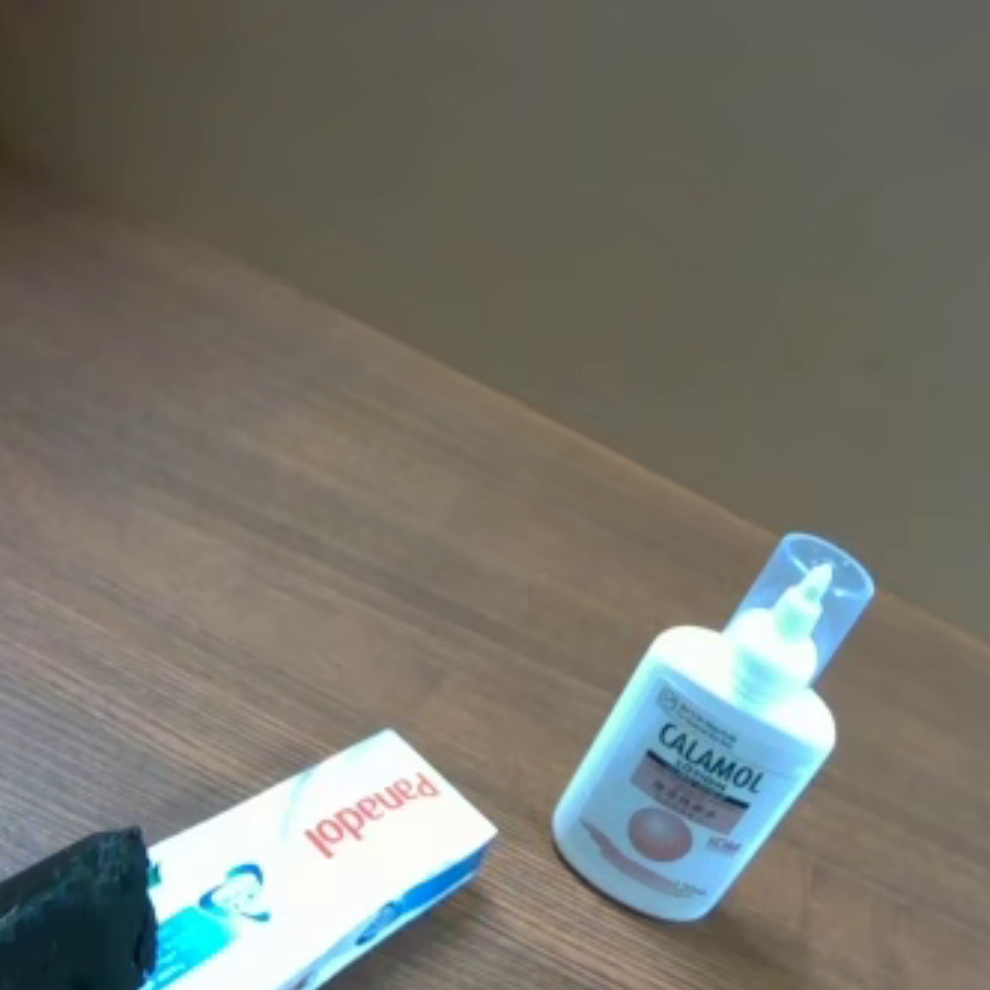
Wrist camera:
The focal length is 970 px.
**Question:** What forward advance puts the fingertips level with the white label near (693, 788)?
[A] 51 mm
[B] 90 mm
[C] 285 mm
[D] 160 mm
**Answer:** D

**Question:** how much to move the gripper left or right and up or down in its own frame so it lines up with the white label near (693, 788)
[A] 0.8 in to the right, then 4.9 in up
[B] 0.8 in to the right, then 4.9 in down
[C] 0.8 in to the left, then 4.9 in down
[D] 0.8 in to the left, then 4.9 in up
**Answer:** B

